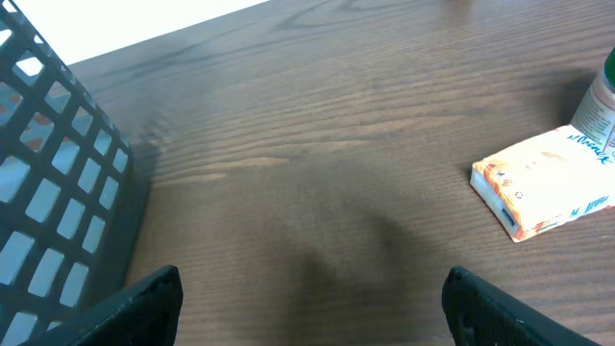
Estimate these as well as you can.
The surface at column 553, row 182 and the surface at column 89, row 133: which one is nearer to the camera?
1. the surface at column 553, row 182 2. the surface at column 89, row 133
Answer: 1.
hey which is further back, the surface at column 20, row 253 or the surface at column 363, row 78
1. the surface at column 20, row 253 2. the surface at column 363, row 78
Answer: 2.
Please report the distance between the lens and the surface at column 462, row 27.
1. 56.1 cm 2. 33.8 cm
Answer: 2.
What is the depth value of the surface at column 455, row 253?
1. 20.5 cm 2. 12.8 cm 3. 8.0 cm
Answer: 1.
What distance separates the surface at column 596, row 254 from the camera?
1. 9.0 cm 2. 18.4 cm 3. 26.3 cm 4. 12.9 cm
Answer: 2.
